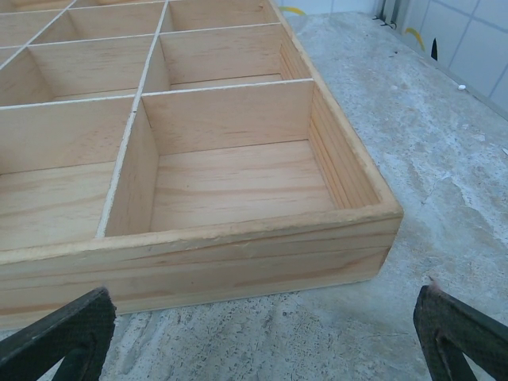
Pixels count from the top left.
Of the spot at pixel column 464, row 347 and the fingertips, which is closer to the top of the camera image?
the fingertips
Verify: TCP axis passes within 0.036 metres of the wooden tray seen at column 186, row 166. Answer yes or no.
no
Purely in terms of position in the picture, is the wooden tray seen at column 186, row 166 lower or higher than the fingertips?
higher
